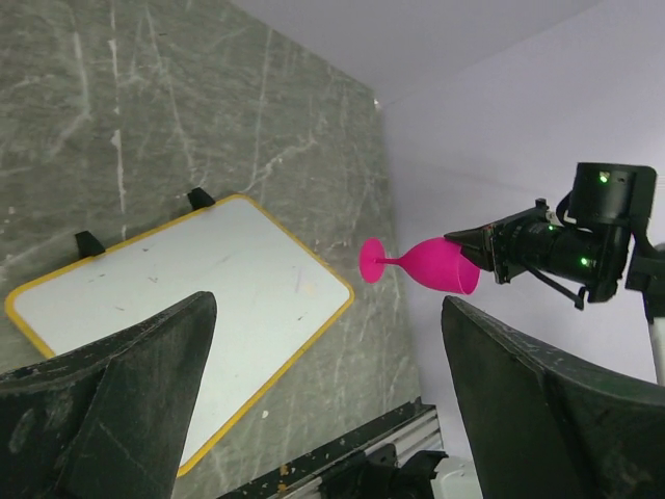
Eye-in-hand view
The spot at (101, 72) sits 45.9 cm from the camera.
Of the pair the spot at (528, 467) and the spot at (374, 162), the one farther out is the spot at (374, 162).
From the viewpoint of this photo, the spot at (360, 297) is 75.6 cm away.
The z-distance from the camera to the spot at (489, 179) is 82.9 cm.
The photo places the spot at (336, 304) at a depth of 48.9 cm.
